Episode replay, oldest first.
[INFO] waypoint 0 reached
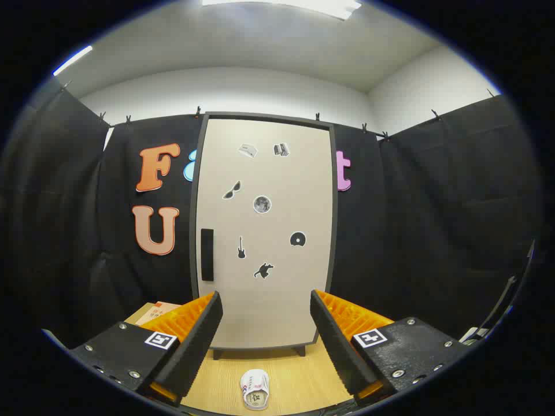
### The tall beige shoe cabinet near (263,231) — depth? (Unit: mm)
430

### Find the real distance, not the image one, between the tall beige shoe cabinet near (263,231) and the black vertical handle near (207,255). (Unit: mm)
141

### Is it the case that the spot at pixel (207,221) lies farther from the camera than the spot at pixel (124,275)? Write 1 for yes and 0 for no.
0

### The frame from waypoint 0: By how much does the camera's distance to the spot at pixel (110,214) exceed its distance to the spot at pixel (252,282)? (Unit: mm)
414

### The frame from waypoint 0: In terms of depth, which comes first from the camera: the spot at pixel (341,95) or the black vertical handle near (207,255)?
black vertical handle near (207,255)

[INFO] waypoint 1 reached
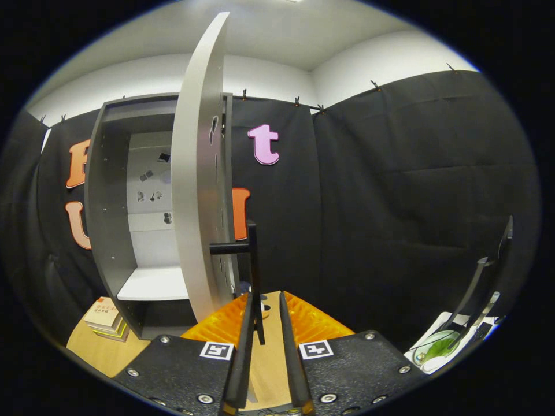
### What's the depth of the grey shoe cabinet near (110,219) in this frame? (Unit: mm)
380

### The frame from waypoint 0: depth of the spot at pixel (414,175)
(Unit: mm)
850

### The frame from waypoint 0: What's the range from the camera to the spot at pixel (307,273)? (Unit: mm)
448

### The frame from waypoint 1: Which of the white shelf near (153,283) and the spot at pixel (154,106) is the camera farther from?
white shelf near (153,283)

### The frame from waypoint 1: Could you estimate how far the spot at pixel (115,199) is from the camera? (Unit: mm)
428

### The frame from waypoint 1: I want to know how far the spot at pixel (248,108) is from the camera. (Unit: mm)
969

